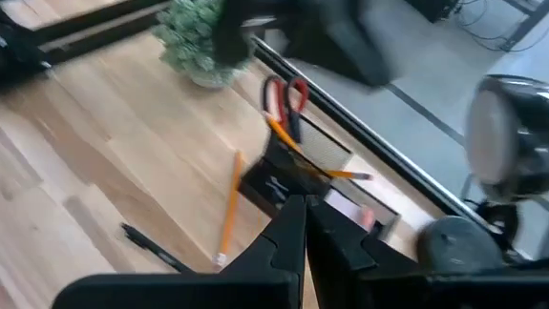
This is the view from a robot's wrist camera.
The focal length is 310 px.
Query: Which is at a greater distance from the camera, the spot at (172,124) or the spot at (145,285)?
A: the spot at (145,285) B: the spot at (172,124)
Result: B
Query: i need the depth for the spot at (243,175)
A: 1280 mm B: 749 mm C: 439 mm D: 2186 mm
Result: C
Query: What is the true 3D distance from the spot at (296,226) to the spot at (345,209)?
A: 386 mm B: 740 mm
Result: A
